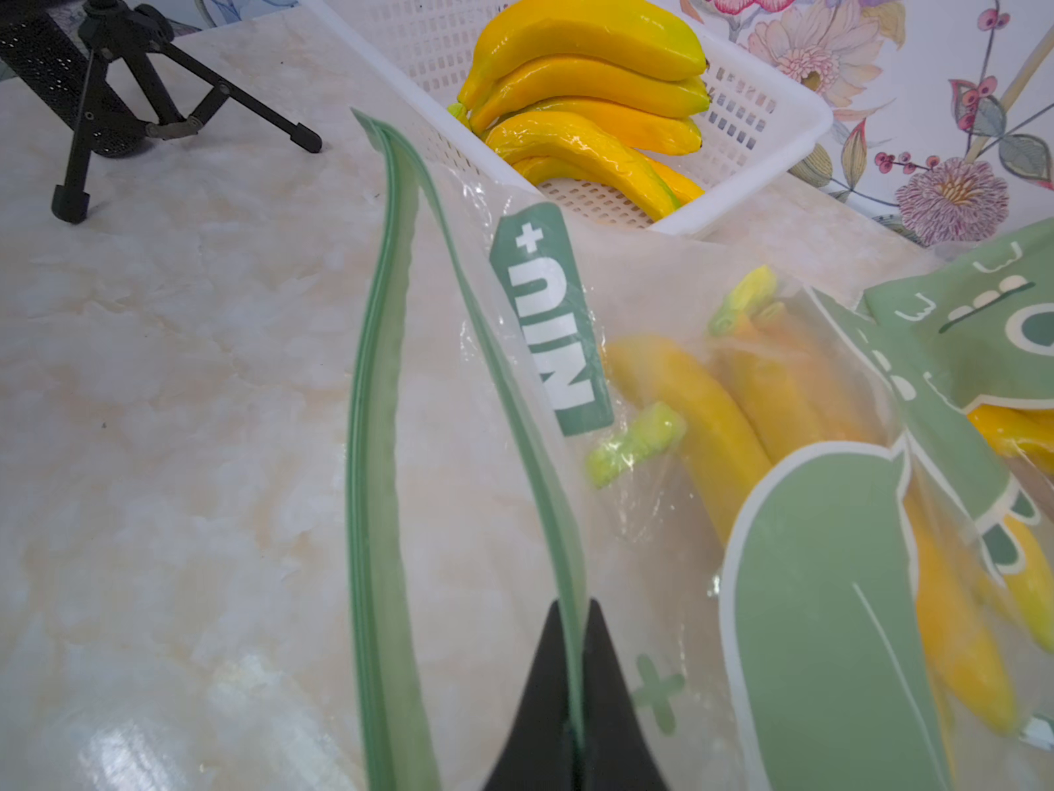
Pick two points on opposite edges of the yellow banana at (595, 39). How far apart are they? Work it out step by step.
True span ≈ 16.3 cm
Edges: (473, 57), (689, 27)
Apparent span = √((689 - 473)² + (57 - 27)²) = 218 px
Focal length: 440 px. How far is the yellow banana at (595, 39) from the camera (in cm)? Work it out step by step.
Distance from the camera = focal length × true span / apparent span = 440 × 16.3 / 218 = 32.9 cm
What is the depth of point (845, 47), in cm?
41.9
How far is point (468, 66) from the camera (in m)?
0.424
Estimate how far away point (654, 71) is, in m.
0.314
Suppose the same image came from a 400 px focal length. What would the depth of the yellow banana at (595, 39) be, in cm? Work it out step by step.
Distance from the camera = focal length × true span / apparent span = 400 × 16.3 / 218 = 29.9 cm
